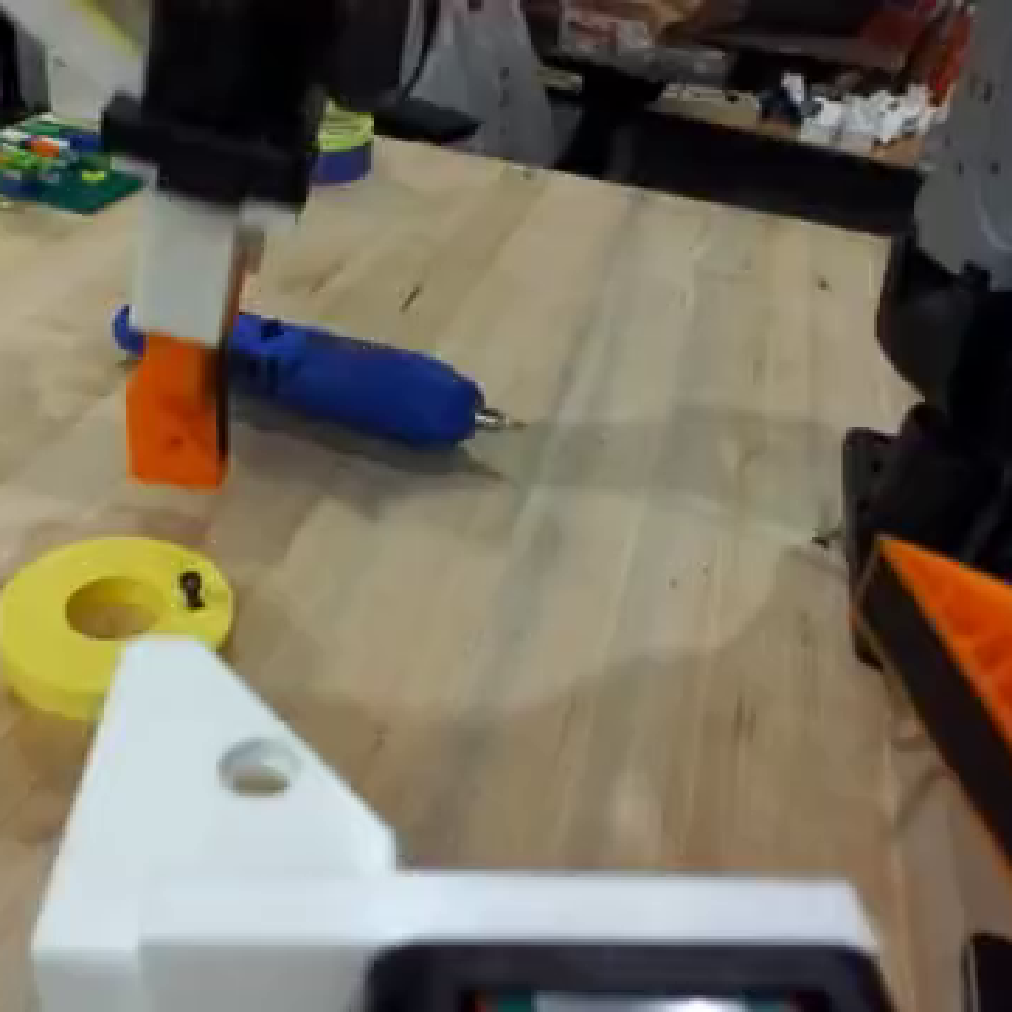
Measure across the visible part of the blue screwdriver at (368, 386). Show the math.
Physical span ≈ 4.4 cm
Opposite edges: (357, 431), (379, 346)
Span in the image = √((379 - 357)² + (431 - 346)²) = 88 px
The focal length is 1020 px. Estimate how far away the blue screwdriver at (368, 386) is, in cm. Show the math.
Distance = focal length · physical span / span in the image = 1020 · 4.4 / 88 = 51.0 cm
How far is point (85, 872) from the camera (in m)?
0.110
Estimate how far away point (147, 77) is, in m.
0.317
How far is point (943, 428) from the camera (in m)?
0.421
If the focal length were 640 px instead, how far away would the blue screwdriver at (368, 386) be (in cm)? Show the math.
Distance = focal length · physical span / span in the image = 640 · 4.4 / 88 = 32.0 cm
